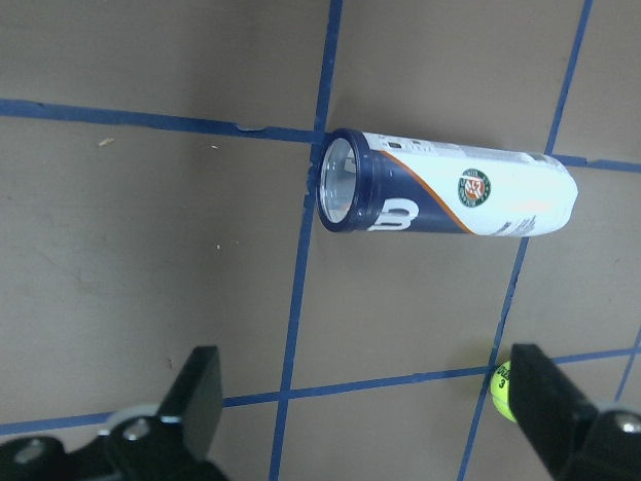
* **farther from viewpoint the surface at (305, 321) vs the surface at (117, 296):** surface at (305, 321)
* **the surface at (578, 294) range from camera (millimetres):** 549
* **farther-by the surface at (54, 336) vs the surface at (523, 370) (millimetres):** 224
